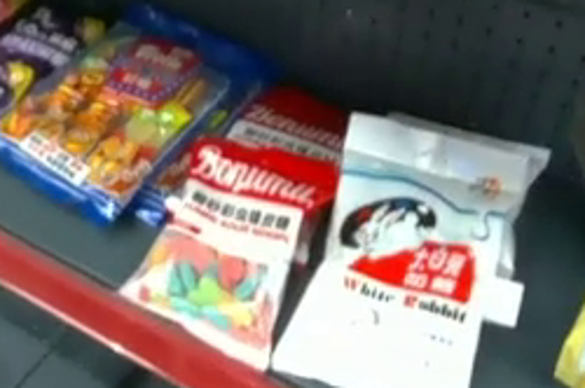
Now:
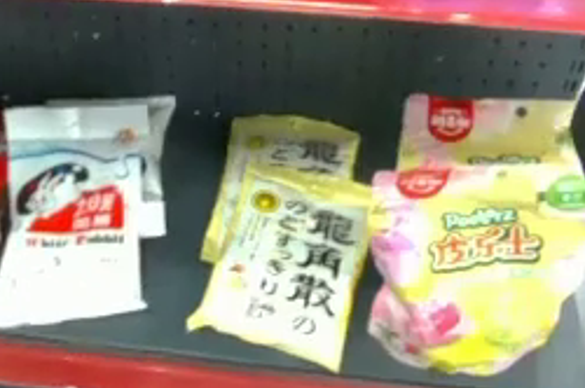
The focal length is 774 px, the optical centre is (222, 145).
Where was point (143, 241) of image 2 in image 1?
[486, 329]
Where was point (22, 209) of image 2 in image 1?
[346, 238]
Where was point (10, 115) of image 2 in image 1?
[355, 118]
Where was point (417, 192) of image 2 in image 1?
out of view
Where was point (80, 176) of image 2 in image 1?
[426, 220]
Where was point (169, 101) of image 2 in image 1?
[543, 156]
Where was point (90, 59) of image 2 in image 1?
[459, 77]
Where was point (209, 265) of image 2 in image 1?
out of view
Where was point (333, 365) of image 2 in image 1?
out of view
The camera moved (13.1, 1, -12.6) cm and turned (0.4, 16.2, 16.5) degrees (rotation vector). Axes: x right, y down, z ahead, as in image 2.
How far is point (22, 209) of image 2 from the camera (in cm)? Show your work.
Match in image 1: (346, 238)
Lens distortion: small
Without the rotation = (346, 238) rotated by (-0.4, -16.2, -16.5) degrees = (151, 235)
Disparity in x = 151 − 22 = 129 px
Pixels from centre = 151 − 222 = -71 px
Depth = (focal length × move right − pixels from centre × move ahead) / disparity = (774 × 13.1 − (-71) × (-12.6)) / 129 = (10139.4 − 894.6) / 129 = 9244.8 / 129 = 71.7 cm
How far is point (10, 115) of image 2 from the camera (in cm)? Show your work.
Match in image 1: (355, 118)
Lens distortion: small
Without the rotation = (355, 118) rotated by (-0.4, -16.2, -16.5) degrees = (125, 118)
Disparity in x = 125 − 10 = 115 px
Pixels from centre = 125 − 222 = -97 px
Depth = (focal length × move right − pixels from centre × move ahead) / disparity = (774 × 13.1 − (-97) × (-12.6)) / 115 = (10139.4 − 1222.2) / 115 = 8917.2 / 115 = 77.5 cm
